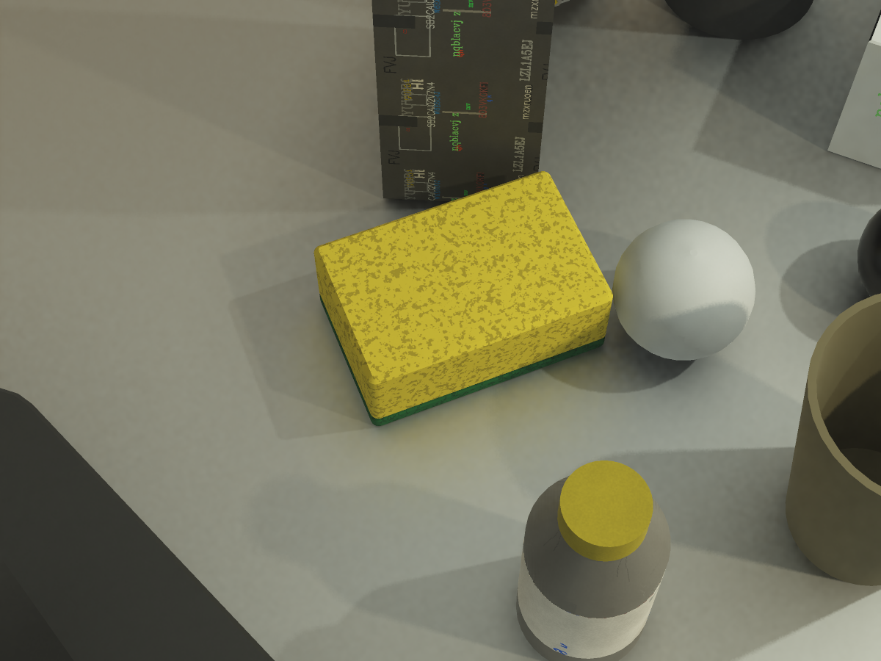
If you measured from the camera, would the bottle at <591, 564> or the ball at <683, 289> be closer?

the bottle

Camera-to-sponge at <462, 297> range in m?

0.603 metres

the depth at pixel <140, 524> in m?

0.590 metres

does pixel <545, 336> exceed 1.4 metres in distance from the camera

no

